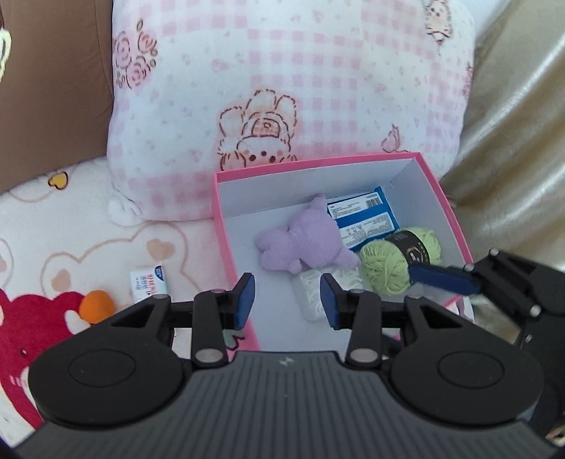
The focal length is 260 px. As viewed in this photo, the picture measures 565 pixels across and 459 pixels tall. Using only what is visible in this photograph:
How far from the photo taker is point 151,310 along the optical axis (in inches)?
3.33

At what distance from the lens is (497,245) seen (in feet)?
1.67

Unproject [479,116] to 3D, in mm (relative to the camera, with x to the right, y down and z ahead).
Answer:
(504, -264, 511)

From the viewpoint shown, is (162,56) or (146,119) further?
(146,119)

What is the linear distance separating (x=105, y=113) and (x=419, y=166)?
0.44m

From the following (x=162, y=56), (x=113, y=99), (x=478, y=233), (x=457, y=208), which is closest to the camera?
(x=162, y=56)

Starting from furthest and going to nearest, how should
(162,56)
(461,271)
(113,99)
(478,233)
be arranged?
(478,233), (113,99), (162,56), (461,271)

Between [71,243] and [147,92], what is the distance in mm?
219

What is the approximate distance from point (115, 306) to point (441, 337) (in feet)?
1.08

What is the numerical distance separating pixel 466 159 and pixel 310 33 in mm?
609

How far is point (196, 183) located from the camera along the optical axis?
0.957ft

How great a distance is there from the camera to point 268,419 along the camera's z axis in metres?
0.04

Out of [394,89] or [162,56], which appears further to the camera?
[394,89]

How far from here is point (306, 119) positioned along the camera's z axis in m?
0.31

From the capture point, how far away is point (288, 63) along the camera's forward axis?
0.877ft

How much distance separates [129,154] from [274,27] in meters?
0.22

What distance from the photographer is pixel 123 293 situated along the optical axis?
269 millimetres

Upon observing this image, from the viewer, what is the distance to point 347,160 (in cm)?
30.2

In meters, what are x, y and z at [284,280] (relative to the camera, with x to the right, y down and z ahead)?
(-0.001, 0.078, 0.323)

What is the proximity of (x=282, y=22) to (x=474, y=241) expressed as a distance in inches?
26.50

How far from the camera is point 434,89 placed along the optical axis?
1.136ft

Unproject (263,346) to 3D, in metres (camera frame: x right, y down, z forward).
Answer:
(-0.026, 0.151, 0.285)

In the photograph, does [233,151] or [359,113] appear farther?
[359,113]
